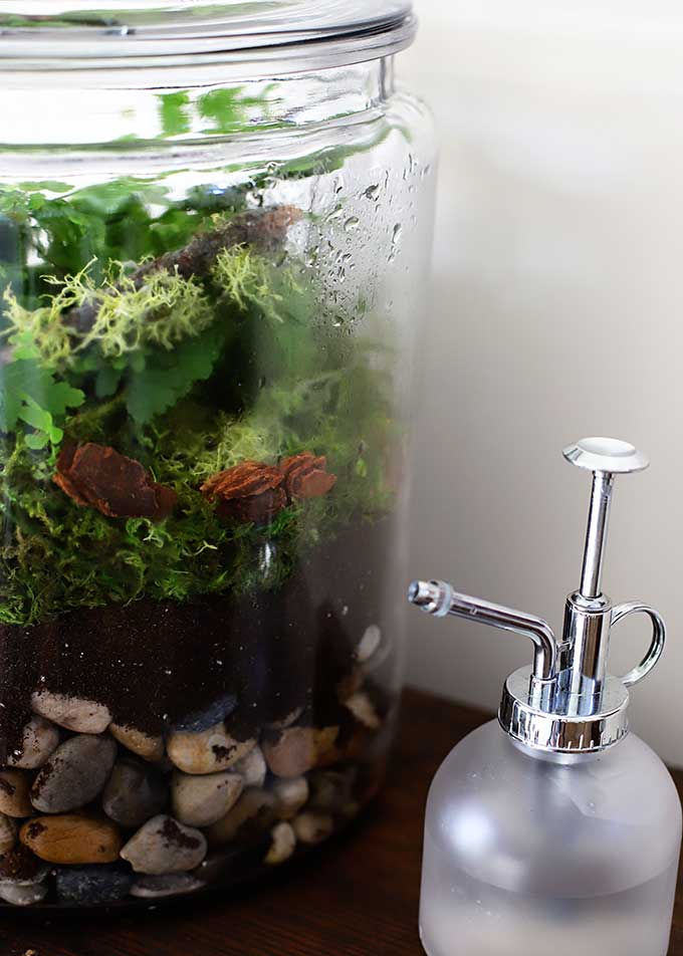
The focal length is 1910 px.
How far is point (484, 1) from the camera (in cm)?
66.5
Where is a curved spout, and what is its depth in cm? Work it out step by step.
Position in the image: (489, 616)
Edges: (412, 583), (556, 651)
Apparent size = sqrt((556 - 412)^2 + (651 - 583)^2) = 159 px
Actual size: about 4.6 cm
Depth = focal length * actual size / apparent size = 1910 * 4.6 / 159 = 55.3 cm
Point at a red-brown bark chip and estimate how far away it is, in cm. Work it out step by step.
Position in the image: (111, 483)
Edges: (57, 460), (173, 508)
Apparent size = sqrt((173 - 57)^2 + (508 - 460)^2) = 126 px
Actual size: about 3.6 cm
Depth = focal length * actual size / apparent size = 1910 * 3.6 / 126 = 54.6 cm
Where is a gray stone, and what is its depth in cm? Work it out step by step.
Position in the image: (207, 750)
Edges: (168, 752), (255, 745)
Apparent size = sqrt((255 - 168)^2 + (752 - 745)^2) = 87 px
Actual size: about 2.7 cm
Depth = focal length * actual size / apparent size = 1910 * 2.7 / 87 = 59.3 cm
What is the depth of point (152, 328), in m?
0.547
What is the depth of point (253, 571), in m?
0.589
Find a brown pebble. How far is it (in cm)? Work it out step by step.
Position in the image: (71, 839)
Edges: (19, 833), (122, 843)
Apparent size = sqrt((122 - 19)^2 + (843 - 833)^2) = 103 px
Actual size: about 3.2 cm
Depth = focal length * actual size / apparent size = 1910 * 3.2 / 103 = 59.3 cm
